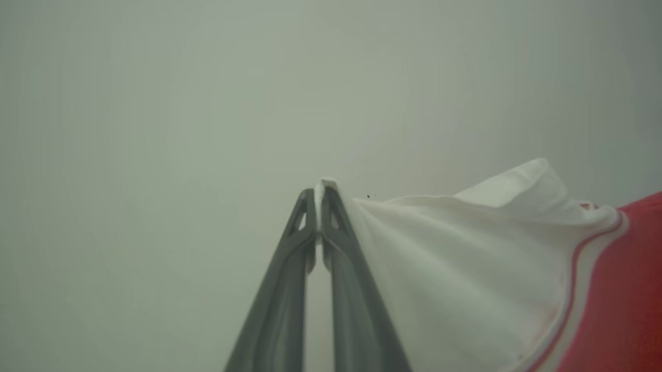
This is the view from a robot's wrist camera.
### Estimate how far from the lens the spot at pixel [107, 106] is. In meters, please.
~0.373 m

